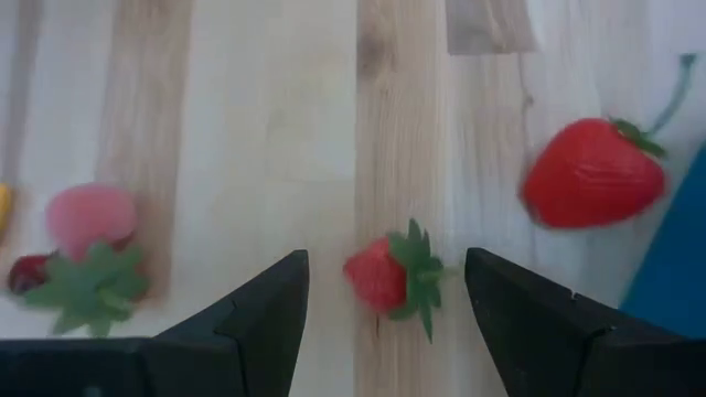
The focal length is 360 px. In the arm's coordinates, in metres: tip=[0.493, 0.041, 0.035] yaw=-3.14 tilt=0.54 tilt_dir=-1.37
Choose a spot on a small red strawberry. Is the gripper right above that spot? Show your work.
Small red strawberry: pixel (28, 276)
Going straight down, the gripper lands at: (390, 261)
Error right in the picture ≈ -0.158 m
Error up in the picture ≈ -0.008 m
Picture right, in the arm's axes = (cos(yaw), sin(yaw)) = (cos(-3.14), sin(-3.14)) = (-1.000, -0.002)
Picture up, in the arm's axes = (-sin(yaw), cos(yaw)) = (0.002, -1.000)
Move = error right × picture right + error up × picture up = -0.158 × (-1.000, -0.002) + (-0.008) × (0.002, -1.000) = (0.158, 0.008) m
Goal = tip + move = (0.493, 0.041) + (0.158, 0.008) = (0.651, 0.049) m
Length of the move = √(0.158² + 0.008²) = 0.158 m
Lined up (within 0.02 m)? 0.158 ≥ 0.02, so no
